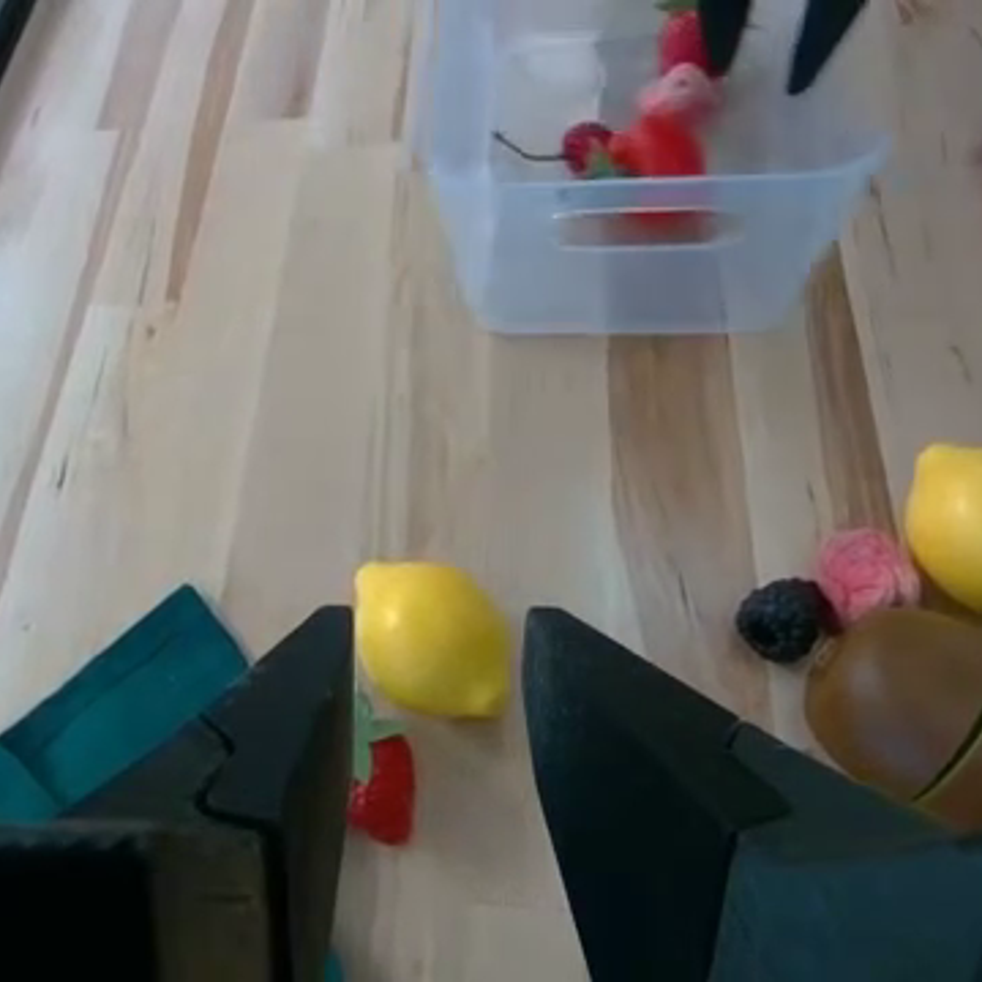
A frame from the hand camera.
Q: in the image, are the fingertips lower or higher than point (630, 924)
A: higher
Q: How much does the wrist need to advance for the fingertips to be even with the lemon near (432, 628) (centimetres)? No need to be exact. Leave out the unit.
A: 14
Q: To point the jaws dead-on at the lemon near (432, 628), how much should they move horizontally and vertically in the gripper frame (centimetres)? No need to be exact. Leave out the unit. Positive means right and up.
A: (1, -7)
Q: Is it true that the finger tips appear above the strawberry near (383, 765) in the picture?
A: yes
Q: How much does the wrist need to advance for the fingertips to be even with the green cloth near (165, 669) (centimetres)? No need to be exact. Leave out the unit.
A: 17
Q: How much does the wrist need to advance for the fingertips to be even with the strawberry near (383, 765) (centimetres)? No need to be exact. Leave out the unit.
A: 12
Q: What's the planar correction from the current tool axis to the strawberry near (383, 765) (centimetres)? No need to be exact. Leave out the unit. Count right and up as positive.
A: (-1, -11)
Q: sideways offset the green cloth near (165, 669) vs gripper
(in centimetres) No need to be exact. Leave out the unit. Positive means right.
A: -8
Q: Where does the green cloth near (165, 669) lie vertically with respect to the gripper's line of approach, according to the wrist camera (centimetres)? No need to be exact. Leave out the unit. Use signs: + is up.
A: -10
